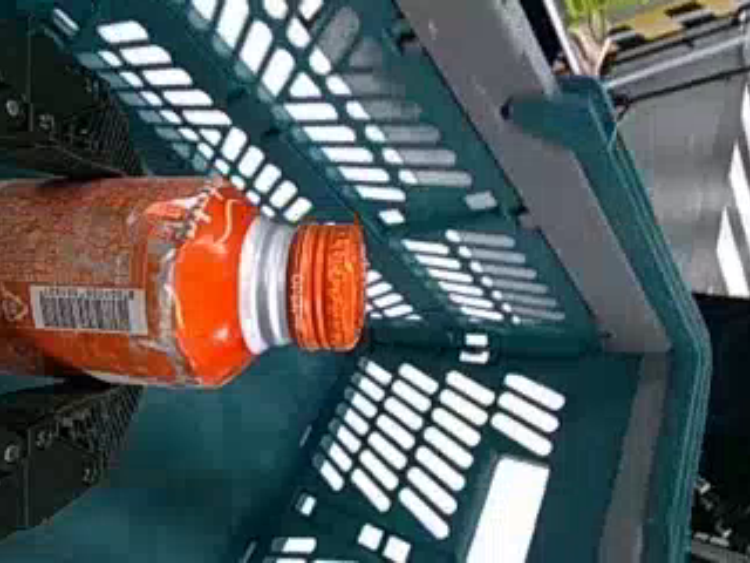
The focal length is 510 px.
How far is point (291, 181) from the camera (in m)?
0.28
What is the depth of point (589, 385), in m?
0.27
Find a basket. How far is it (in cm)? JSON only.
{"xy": [486, 439], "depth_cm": 29.4}
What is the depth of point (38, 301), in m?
0.14
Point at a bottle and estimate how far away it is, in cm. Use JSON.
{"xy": [127, 280], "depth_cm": 13.5}
